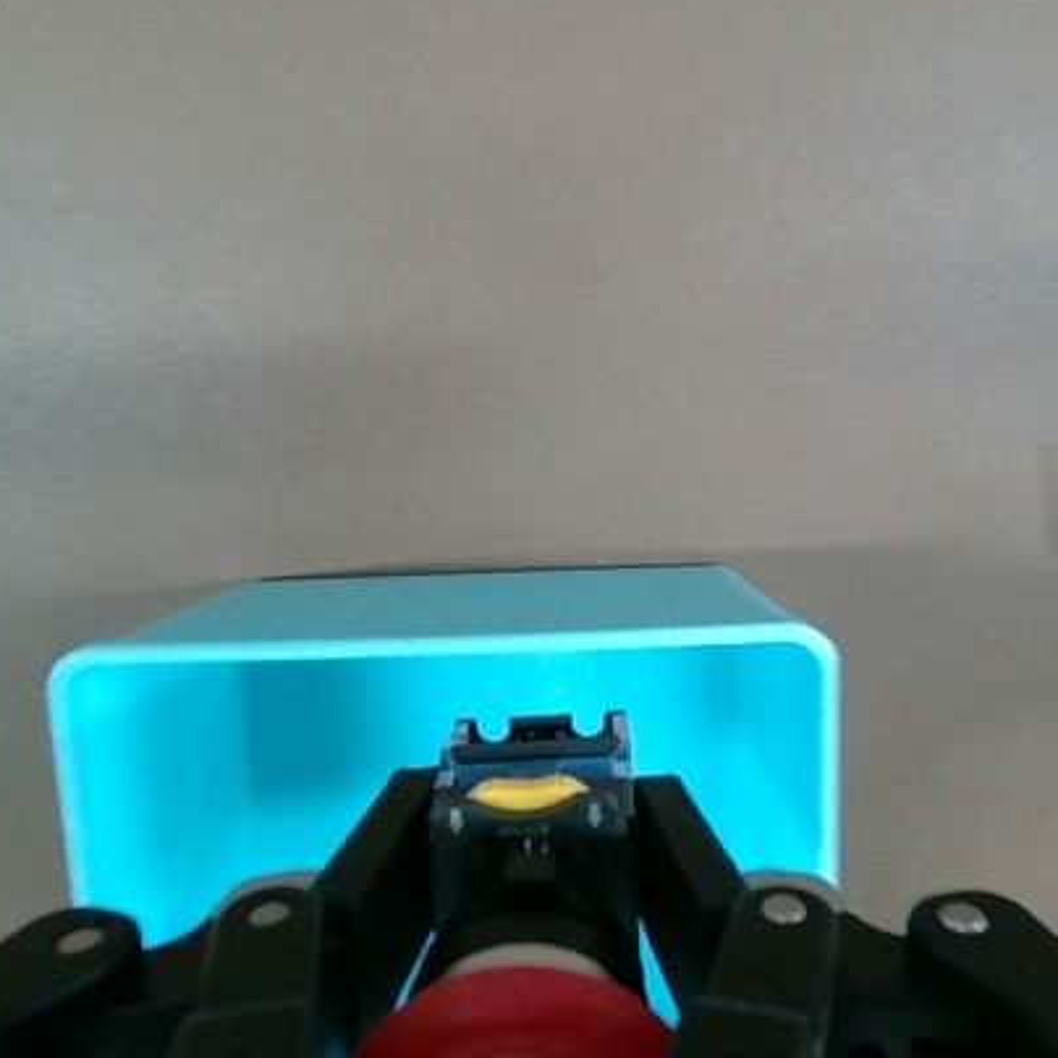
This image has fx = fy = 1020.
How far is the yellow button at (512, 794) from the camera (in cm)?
13.7
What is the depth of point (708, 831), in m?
0.138
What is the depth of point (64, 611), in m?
0.254
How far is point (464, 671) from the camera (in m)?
0.258
